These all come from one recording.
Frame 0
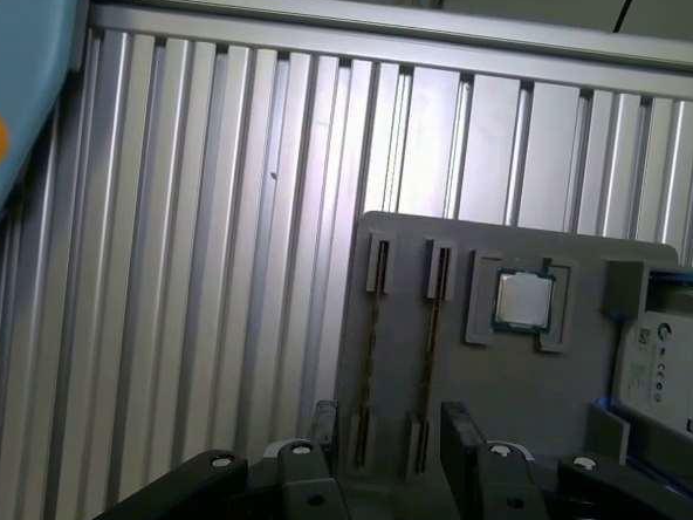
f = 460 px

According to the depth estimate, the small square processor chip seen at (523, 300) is 27.7 cm from the camera.
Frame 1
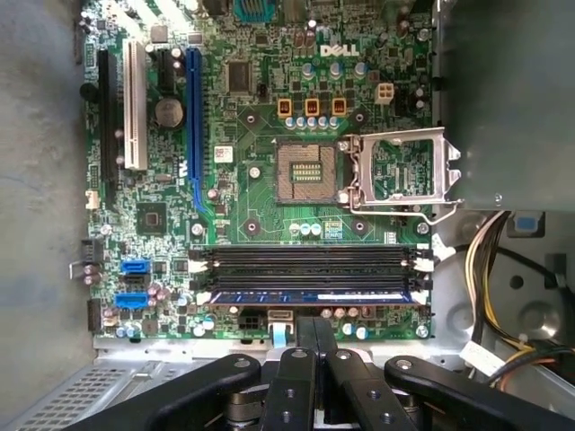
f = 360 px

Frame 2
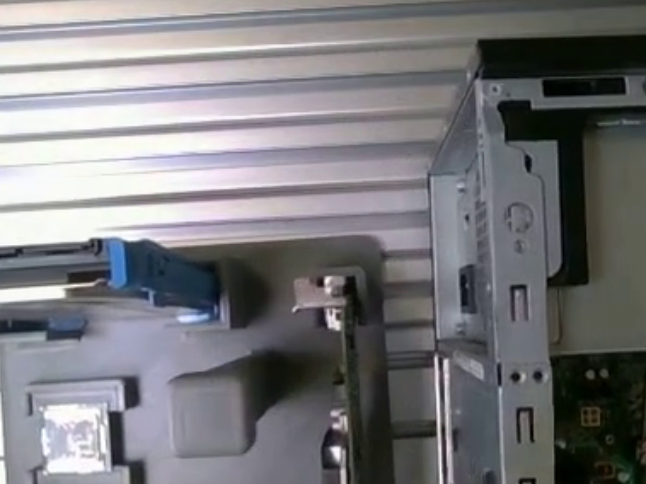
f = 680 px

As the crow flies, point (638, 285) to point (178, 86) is 27.9 cm.
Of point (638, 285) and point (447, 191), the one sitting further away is point (447, 191).
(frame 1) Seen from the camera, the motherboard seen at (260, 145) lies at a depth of 24.8 cm.
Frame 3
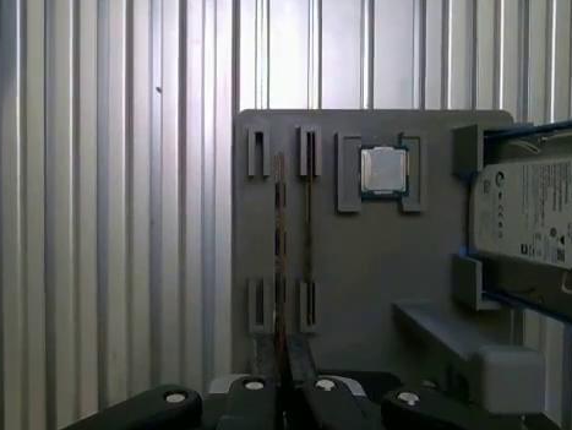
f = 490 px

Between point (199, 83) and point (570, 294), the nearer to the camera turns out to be point (570, 294).
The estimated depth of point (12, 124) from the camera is 33.9 cm.
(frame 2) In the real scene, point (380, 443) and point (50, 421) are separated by 18.0 cm, point to point.
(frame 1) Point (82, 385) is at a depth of 22.7 cm.
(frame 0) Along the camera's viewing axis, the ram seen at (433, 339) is 28.5 cm out.
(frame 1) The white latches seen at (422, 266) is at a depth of 23.0 cm.
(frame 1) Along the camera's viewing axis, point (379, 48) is 24.2 cm out.
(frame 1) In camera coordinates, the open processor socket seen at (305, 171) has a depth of 24.6 cm.
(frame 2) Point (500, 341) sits 20.4 cm from the camera.
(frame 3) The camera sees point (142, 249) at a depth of 35.4 cm.
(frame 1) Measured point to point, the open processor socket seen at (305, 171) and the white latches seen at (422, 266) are 10.0 cm apart.
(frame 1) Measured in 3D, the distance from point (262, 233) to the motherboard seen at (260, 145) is 6.2 cm.
